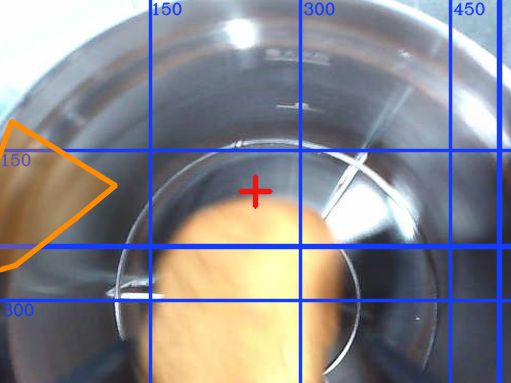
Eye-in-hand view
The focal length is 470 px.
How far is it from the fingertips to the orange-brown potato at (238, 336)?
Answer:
0.7 inches.
